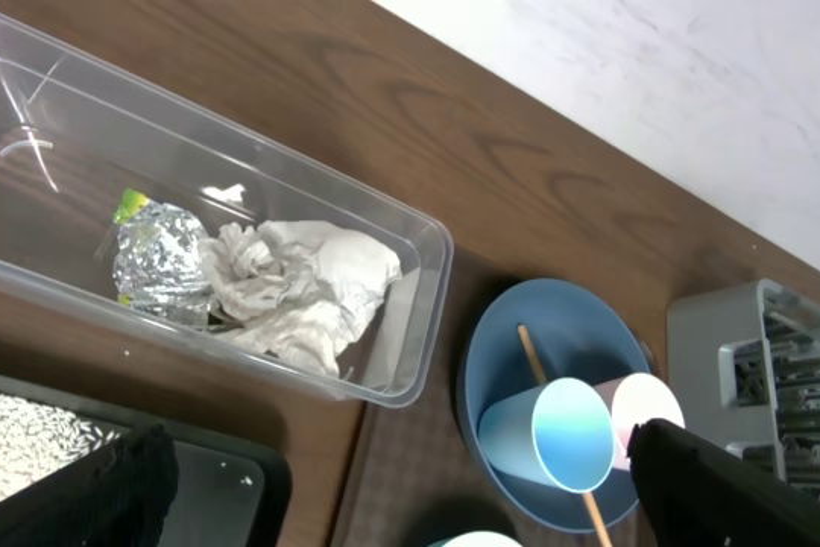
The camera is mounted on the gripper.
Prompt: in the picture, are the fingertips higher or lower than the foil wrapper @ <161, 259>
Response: lower

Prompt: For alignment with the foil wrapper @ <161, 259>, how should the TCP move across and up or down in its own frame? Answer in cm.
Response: 15.6 left, then 6.0 down

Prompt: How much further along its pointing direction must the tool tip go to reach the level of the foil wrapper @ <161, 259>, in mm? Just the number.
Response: 222

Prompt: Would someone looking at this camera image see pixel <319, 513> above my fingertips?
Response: no

